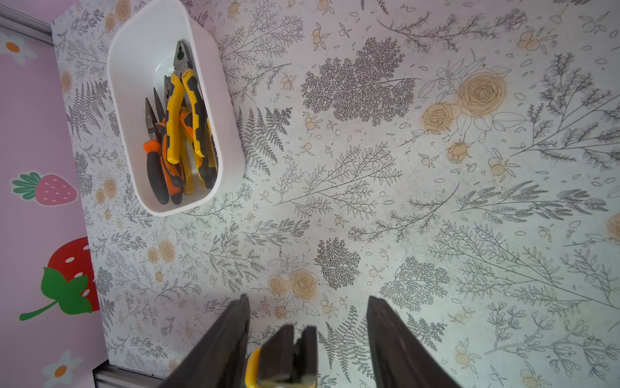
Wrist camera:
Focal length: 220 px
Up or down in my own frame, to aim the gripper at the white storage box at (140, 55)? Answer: up
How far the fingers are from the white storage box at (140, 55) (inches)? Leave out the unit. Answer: 16.6
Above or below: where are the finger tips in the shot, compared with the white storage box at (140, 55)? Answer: below
